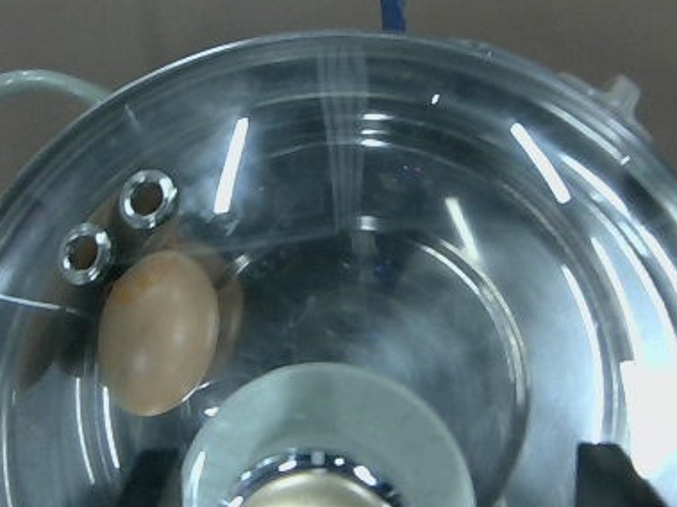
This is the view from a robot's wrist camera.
Looking down the gripper's axis, how far ahead of the tips is the lid seen at <585, 332>? (in cm) Digits only.
12.8
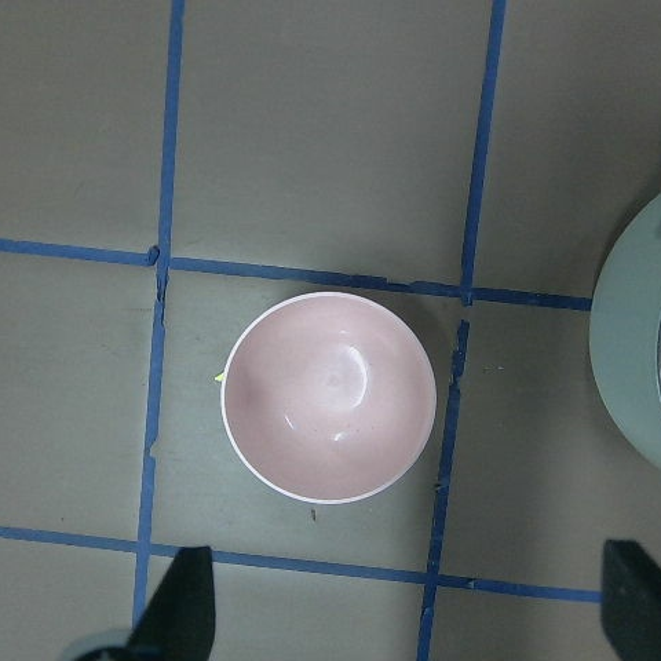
Looking down the gripper's axis, how far ahead of the tips is the pot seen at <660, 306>? (in cm) Digits only.
22.5
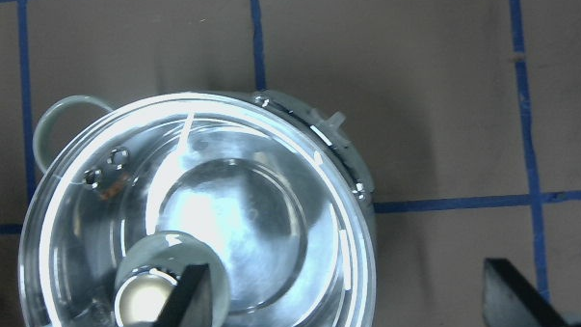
Looking down the gripper's axis, how far ahead of the tips is the lid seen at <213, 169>? (in cm) Digits only.
22.2
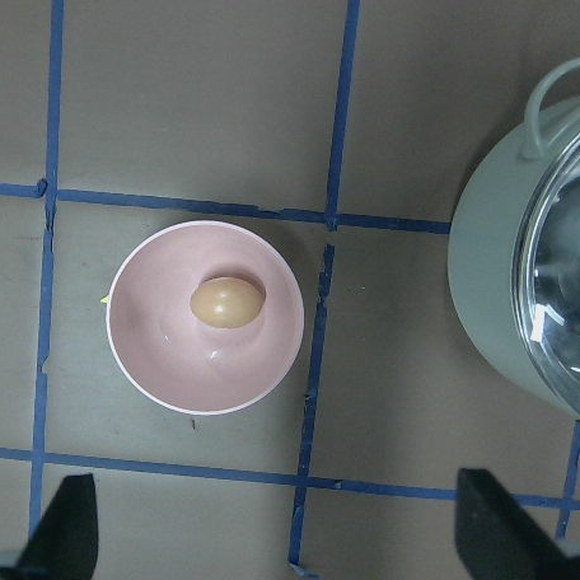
Looking down the gripper's axis, how far ahead of the tips is the pot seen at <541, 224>? (in cm) Digits only.
21.6
